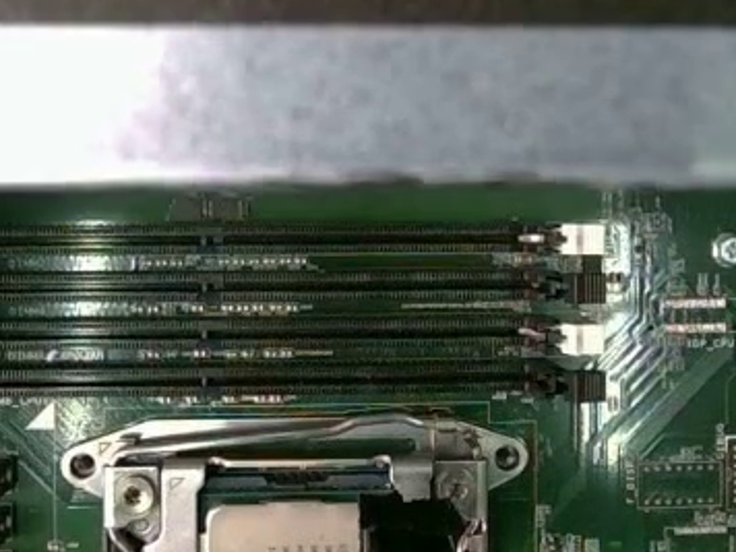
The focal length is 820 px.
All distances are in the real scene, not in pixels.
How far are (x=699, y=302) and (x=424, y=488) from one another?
76 mm

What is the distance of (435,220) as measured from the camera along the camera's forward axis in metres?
0.18

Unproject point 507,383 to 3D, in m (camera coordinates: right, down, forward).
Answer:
(0.031, 0.024, 0.185)

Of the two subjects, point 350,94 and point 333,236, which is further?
point 333,236

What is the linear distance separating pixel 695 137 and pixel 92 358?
0.16 metres

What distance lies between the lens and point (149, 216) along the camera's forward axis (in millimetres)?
179

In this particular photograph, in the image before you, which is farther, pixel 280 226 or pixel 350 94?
pixel 280 226

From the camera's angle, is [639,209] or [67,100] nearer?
[67,100]

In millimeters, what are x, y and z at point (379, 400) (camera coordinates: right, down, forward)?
(2, 27, 184)

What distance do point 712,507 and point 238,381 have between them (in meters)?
0.11

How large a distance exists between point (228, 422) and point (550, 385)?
0.07 metres

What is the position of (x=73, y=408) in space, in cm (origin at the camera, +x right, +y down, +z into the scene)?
(-6.5, 2.9, 18.1)

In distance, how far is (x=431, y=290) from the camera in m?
0.18

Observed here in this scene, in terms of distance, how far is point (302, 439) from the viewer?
18.3 cm

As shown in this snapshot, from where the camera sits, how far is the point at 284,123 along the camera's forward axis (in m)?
0.03

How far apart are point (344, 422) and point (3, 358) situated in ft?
0.25

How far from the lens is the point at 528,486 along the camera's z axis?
0.19m

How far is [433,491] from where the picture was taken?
181mm

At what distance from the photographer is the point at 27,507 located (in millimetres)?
182

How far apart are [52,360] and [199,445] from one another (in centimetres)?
3.7

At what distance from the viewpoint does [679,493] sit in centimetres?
19.2
